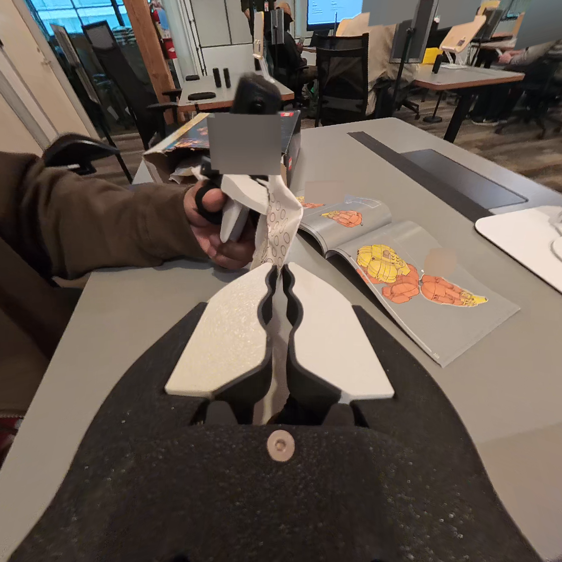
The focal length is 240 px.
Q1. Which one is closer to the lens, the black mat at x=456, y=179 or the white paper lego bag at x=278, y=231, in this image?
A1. white paper lego bag

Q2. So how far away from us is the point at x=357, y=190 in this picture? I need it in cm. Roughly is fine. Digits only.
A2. 45

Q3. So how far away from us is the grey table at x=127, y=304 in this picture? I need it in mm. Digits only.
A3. 290

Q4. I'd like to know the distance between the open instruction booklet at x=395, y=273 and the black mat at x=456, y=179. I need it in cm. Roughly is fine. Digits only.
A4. 33

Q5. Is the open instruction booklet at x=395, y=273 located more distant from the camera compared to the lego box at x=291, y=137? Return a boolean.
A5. False

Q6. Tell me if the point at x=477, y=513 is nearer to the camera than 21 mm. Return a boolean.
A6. False

